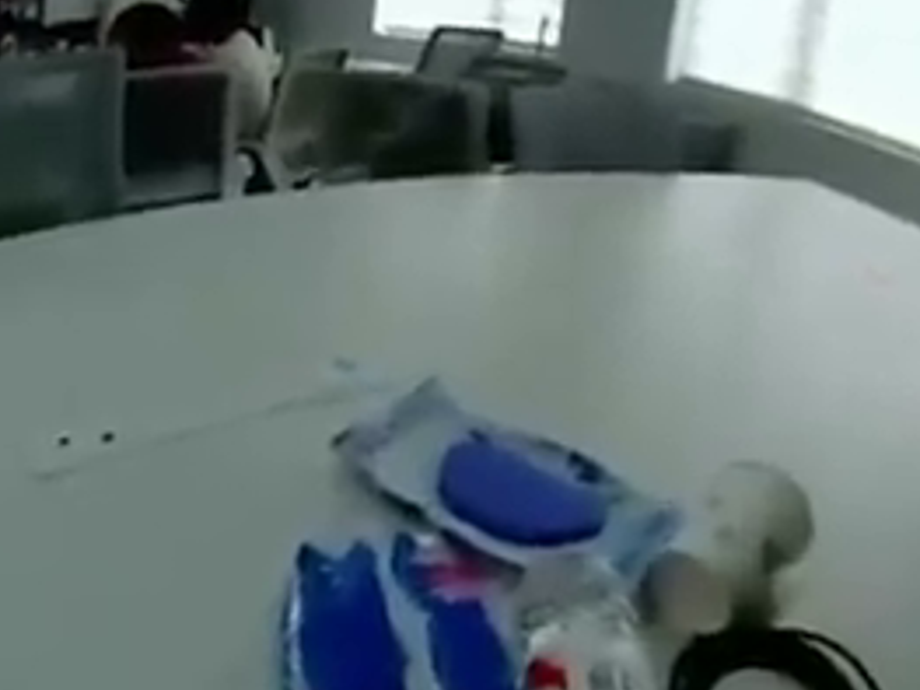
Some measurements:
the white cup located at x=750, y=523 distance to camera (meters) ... 0.379
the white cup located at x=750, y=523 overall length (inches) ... 4.0
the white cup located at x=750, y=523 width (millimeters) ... 58
